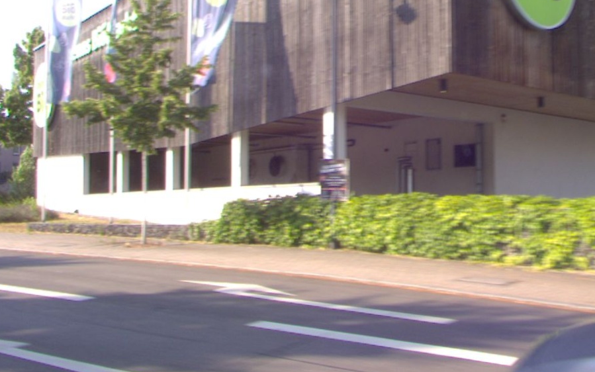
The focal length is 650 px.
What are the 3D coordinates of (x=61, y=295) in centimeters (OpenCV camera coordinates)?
(-308, 140, 937)

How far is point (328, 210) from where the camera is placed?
14.1m

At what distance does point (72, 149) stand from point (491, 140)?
2022 cm

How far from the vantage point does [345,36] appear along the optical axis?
15.5 metres

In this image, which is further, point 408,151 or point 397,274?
point 408,151

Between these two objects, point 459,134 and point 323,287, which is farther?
point 459,134

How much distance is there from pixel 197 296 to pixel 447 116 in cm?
1123

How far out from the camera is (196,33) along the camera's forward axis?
18.2 meters

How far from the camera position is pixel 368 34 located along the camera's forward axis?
48.4ft

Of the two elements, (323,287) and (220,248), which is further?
(220,248)

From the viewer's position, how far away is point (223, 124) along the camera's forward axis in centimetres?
2023

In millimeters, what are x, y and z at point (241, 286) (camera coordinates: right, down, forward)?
(-768, 1398, 9720)

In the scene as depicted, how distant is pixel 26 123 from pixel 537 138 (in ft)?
91.8

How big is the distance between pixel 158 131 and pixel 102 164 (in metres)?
23.8

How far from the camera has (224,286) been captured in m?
9.65

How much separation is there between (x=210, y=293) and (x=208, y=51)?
9625 mm

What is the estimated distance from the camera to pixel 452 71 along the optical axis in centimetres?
1264

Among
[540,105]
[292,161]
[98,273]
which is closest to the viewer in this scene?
[98,273]

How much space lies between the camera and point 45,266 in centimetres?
1267

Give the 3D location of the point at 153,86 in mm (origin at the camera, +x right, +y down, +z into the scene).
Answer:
(-3118, -2135, 15175)

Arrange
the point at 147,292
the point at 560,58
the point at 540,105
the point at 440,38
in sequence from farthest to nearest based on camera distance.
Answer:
the point at 540,105, the point at 560,58, the point at 440,38, the point at 147,292

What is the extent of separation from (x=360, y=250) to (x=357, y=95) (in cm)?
368

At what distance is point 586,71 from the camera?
50.6 feet
